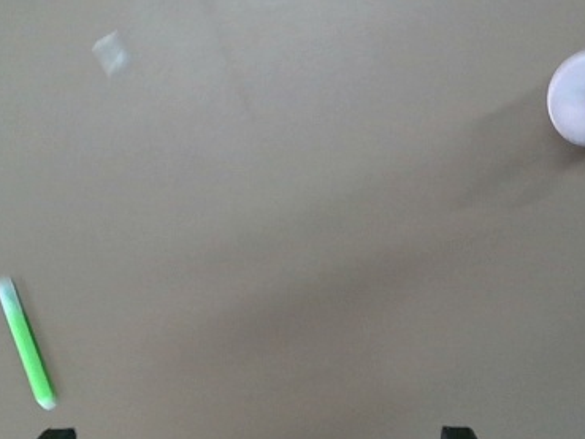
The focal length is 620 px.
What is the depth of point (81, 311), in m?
0.584
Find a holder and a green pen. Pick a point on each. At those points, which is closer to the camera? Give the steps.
Holder: at (577, 102), depth ≈ 47.5 cm
Green pen: at (27, 341), depth ≈ 58.3 cm
Comparison: 47.5 < 58.3
Closer: holder
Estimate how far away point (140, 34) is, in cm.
52.7
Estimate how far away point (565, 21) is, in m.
0.520
